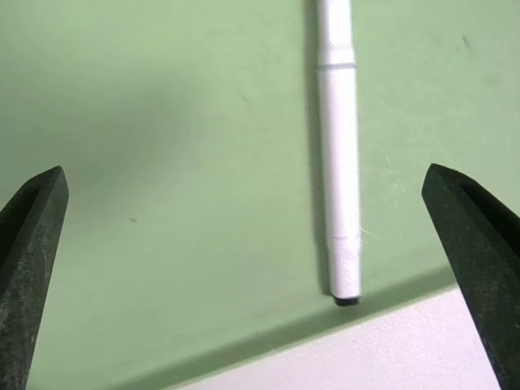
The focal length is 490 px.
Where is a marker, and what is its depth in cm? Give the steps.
Location: (338, 144)
Edge pixels: (320, 144), (357, 143)
Size in pixels = √((357 − 320)² + (144 − 143)²) = 37 px
Actual size ≈ 1.7 cm
Depth = focal length × actual size ÷ size in pixels = 490 × 1.7 ÷ 37 = 22.5 cm
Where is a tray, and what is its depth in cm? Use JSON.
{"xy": [27, 115], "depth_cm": 23.1}
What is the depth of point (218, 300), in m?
0.251
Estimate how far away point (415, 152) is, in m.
0.242
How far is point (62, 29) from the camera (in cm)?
22.5
